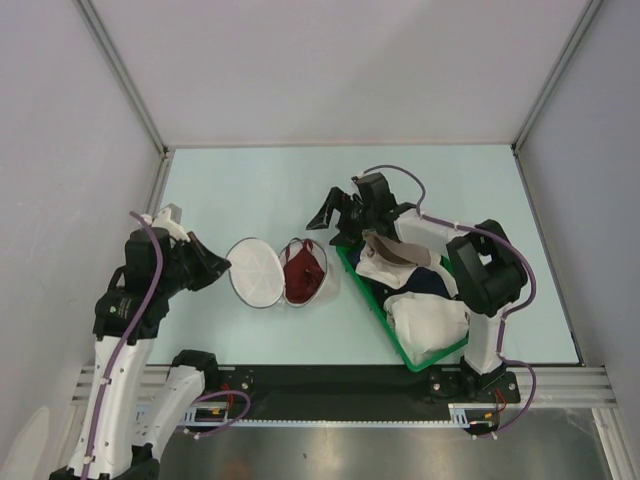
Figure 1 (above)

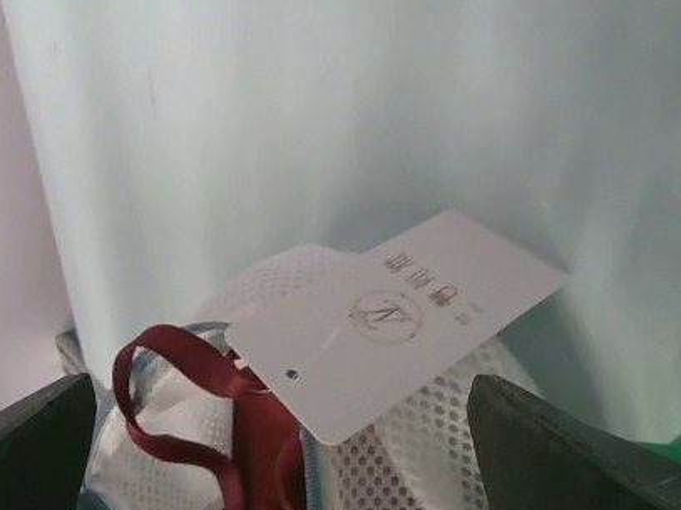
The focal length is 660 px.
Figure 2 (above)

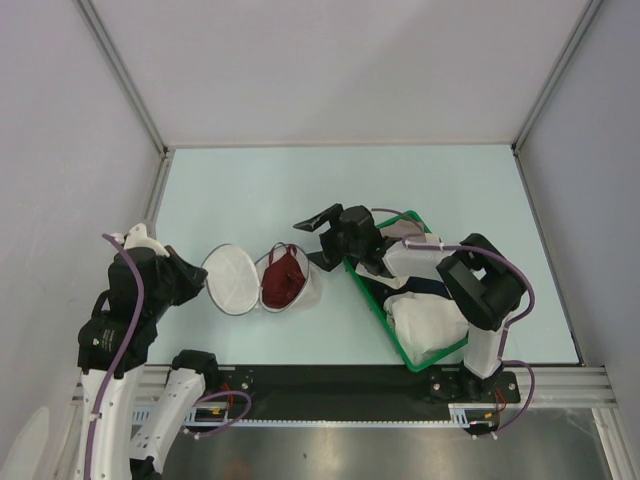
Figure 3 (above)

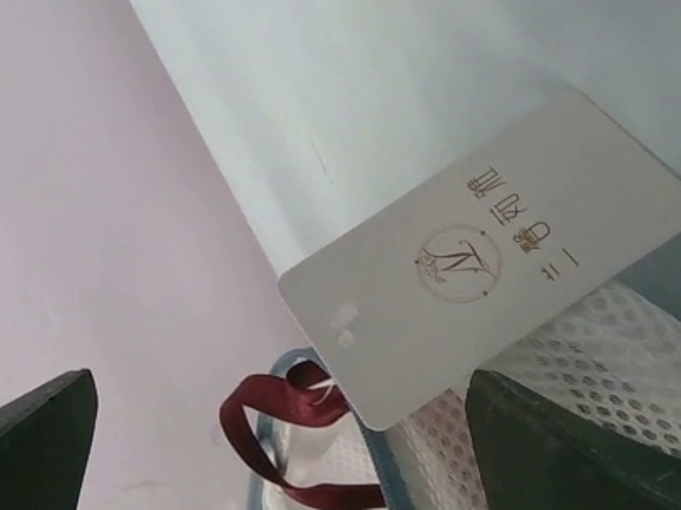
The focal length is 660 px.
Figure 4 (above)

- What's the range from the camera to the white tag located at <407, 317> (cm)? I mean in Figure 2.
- Approximately 18.1 cm.
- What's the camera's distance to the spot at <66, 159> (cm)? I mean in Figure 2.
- Approximately 52.3 cm.
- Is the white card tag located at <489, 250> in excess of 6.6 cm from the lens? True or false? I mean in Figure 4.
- True.
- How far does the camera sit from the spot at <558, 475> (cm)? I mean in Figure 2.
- Approximately 10.4 cm.
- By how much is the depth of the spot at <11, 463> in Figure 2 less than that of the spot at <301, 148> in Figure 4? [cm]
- 30.0 cm.
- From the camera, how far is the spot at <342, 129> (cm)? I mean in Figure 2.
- Approximately 26.2 cm.
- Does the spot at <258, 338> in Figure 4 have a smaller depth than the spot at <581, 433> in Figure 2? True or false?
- False.
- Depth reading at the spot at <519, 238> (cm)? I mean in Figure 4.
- Approximately 16.2 cm.
